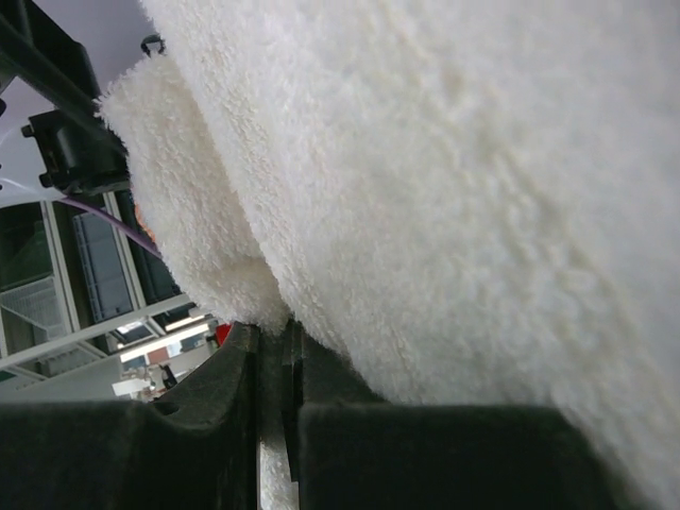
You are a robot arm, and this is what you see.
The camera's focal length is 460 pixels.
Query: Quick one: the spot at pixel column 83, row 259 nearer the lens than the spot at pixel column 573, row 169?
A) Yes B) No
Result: B) No
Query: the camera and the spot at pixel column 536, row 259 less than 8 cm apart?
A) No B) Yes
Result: B) Yes
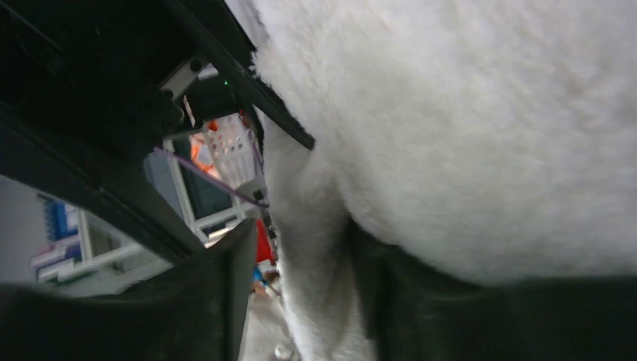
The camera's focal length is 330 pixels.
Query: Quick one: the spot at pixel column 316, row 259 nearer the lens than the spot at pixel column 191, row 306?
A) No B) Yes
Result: A) No
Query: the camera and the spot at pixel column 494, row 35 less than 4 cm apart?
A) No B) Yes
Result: A) No
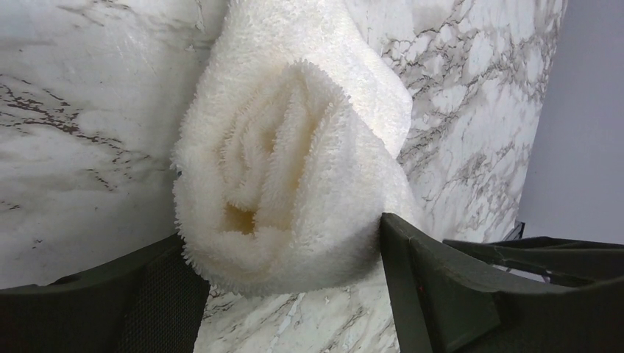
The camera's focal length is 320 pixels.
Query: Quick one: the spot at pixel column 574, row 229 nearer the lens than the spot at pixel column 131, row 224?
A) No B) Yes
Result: A) No
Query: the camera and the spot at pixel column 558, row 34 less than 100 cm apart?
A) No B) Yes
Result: B) Yes
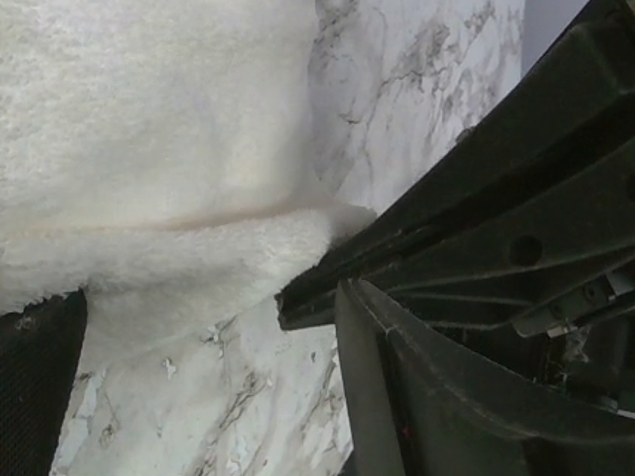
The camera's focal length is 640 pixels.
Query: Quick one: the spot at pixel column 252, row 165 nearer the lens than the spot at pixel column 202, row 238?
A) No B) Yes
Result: A) No
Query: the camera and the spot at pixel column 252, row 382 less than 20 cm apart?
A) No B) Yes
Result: A) No
